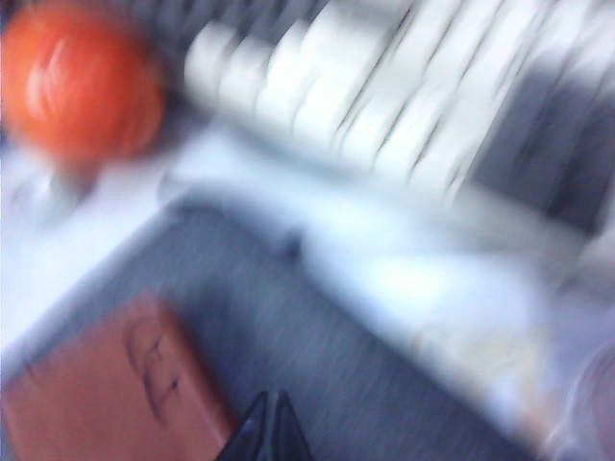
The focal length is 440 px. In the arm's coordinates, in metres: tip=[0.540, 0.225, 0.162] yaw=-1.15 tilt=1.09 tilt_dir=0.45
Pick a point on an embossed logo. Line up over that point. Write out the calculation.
Embossed logo: pixel (149, 382)
Where the gripper would land: (300, 438)
Offset right in the picture ~ -0.049 m
Offset up in the picture ~ 0.013 m
Picture right, in the arm's axes = (cos(yaw), sin(yaw)) = (cos(-1.15), sin(-1.15)) = (0.408, -0.913)
Picture up, in the arm's axes = (-sin(yaw), cos(yaw)) = (0.913, 0.408)
Move = offset right * picture right + offset up * picture up = -0.049 * (0.408, -0.913) + 0.013 * (0.913, 0.408) = (-0.008, 0.050) m
Target = tip + move = (0.540, 0.225) + (-0.008, 0.050) = (0.532, 0.275) m
Distance to move = sqrt((-0.008)**2 + 0.050**2) = 0.051 m
Lined up to begin with (within 0.02 m)? 0.051 >= 0.02, so no
